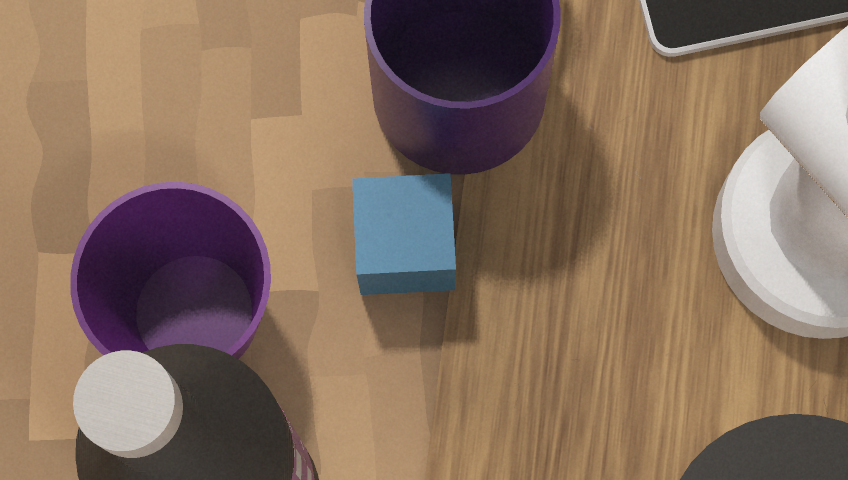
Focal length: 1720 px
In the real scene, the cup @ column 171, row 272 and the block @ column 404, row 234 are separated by 121 millimetres, point to point.
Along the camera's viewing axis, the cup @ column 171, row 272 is 820 millimetres out.
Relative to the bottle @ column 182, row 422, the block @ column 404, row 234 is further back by 250 millimetres.
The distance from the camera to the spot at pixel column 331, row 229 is 829 millimetres.
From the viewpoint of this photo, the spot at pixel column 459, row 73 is 840 millimetres away.
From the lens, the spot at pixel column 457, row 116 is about 744 millimetres away.
